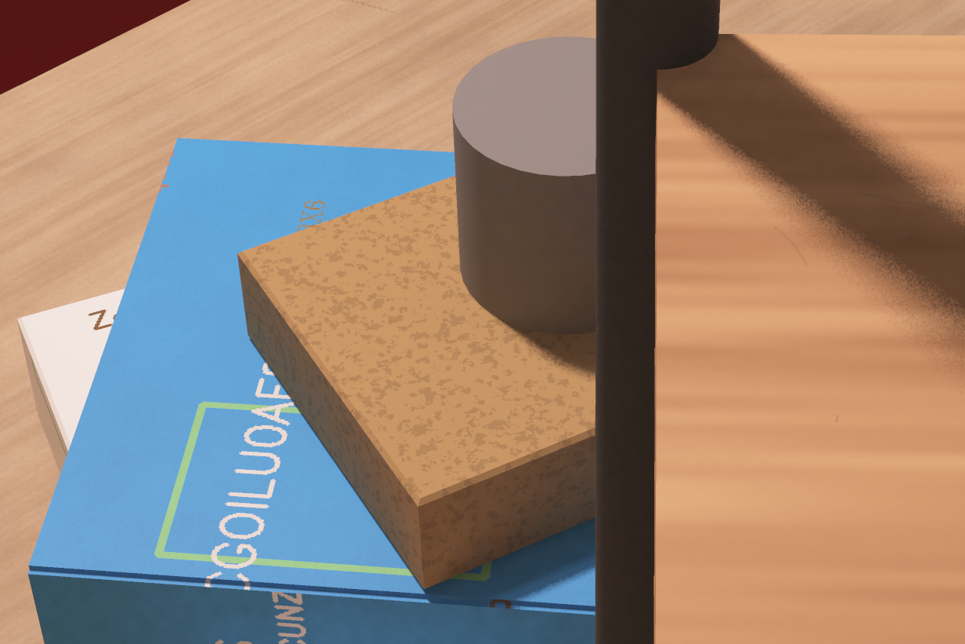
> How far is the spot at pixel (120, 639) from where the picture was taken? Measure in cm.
40.8 cm
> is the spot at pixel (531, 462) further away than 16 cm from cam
yep
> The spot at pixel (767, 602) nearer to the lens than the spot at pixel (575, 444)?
yep
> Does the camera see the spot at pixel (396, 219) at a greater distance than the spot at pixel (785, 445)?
yep
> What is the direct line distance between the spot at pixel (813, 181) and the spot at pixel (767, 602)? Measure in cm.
5.2 cm
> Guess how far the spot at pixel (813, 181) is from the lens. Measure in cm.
22.3 cm
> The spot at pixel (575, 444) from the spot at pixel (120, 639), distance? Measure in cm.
8.6 cm
